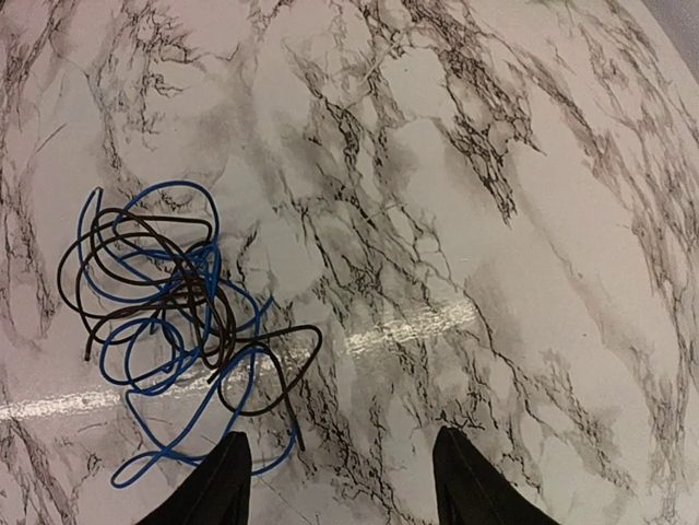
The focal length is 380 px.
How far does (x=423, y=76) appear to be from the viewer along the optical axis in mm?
209

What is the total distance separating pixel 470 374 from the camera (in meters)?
0.17

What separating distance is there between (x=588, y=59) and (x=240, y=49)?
0.26 m

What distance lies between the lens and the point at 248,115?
0.20 meters

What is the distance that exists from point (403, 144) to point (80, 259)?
192mm

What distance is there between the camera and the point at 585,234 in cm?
19.2

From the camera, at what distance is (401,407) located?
0.554ft

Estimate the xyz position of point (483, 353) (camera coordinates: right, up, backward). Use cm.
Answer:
(7.1, -4.7, -17.6)

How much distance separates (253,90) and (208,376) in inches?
6.29

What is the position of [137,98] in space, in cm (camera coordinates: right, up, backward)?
(-12.9, 10.1, -20.0)

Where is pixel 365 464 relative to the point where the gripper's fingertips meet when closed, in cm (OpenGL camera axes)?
(1.1, -4.6, -6.9)

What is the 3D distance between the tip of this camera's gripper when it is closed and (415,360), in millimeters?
88

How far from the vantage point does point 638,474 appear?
16.1cm

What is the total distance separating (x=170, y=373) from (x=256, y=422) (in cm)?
4.8

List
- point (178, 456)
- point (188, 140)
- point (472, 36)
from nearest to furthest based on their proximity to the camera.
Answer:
point (178, 456)
point (188, 140)
point (472, 36)

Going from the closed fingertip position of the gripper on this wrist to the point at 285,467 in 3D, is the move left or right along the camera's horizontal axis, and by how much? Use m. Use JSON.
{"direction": "left", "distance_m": 0.027}

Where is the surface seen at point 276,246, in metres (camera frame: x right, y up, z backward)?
(-0.031, 0.006, -0.183)

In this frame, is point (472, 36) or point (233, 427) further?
point (472, 36)

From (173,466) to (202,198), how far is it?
5.49 inches

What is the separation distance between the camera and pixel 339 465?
0.530 ft

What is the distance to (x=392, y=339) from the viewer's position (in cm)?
17.6

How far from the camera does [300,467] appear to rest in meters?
0.16

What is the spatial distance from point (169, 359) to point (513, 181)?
0.681ft

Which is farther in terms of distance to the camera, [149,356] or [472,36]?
[472,36]

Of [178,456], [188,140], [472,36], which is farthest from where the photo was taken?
[472,36]

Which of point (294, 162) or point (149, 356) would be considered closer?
point (149, 356)

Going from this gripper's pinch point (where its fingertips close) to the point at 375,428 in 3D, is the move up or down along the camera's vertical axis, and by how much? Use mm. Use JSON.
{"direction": "down", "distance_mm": 28}
